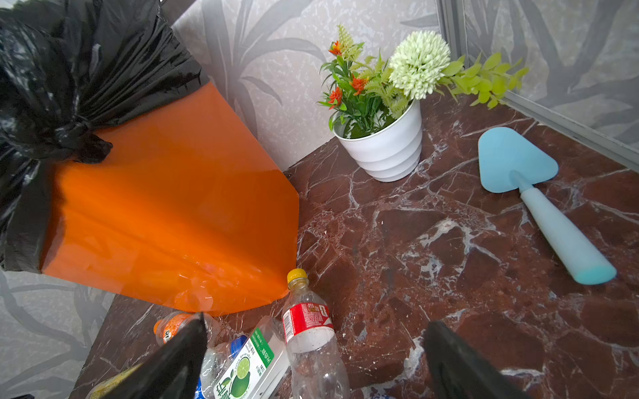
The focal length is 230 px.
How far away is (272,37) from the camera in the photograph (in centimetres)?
43.9

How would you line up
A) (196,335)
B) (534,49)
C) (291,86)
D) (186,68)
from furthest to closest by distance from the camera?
(291,86) > (534,49) > (186,68) > (196,335)

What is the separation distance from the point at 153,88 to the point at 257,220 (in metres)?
0.193

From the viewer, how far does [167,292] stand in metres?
0.332

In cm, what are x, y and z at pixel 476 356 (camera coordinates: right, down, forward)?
(4.8, 4.5, 7.1)

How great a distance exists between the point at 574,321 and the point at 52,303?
112.0 cm

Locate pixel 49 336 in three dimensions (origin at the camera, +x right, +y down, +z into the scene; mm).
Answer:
(-758, 361, 610)

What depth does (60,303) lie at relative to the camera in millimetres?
657

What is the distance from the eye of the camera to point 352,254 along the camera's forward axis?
1.168ft

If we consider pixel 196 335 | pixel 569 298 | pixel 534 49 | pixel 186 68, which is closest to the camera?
pixel 196 335

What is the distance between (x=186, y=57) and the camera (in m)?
0.305

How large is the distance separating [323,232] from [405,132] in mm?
204

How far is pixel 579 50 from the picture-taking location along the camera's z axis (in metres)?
0.296

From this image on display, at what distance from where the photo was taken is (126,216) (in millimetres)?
203

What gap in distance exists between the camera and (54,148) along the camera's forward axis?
0.144 meters

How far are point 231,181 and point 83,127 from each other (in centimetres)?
16.9

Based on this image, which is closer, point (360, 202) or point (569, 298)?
point (569, 298)

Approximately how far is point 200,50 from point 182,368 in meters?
0.510

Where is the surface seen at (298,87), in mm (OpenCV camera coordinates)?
(-48, -231, 501)

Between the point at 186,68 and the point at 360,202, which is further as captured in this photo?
the point at 360,202

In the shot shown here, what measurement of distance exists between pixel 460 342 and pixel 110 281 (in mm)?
397

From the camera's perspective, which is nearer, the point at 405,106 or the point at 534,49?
the point at 405,106

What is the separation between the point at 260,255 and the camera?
32.6 cm
